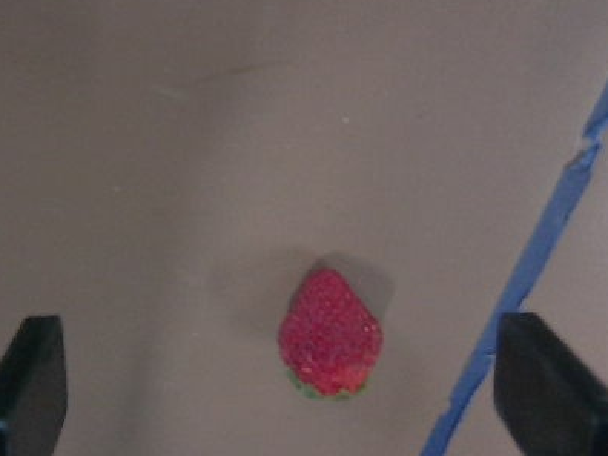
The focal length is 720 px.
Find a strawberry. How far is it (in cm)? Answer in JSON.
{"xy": [330, 338], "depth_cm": 21.2}
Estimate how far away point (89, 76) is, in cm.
20.0
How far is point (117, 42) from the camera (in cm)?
19.6
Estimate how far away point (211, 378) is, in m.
0.250
